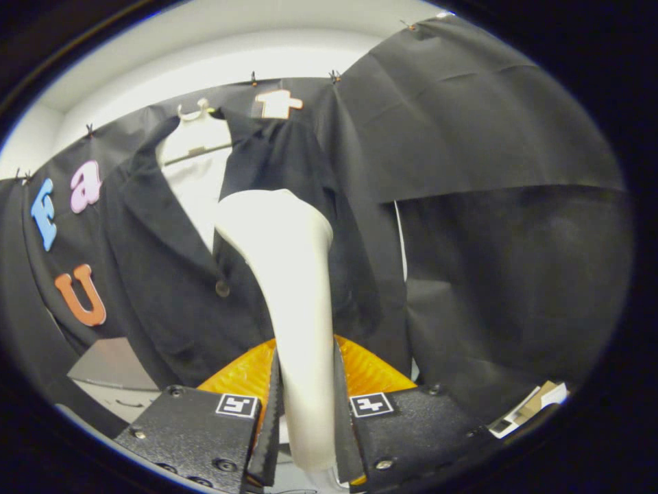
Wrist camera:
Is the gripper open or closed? The gripper is partly closed, with its fingers on either side of a long white object.
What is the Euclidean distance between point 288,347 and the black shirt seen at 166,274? approx. 24.9cm
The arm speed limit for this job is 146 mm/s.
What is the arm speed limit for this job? The arm speed limit is 146 mm/s.
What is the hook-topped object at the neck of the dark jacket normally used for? It is normally used for hanging up clothes.
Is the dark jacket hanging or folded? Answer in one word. Hanging
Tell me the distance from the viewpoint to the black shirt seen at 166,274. approx. 24.8cm
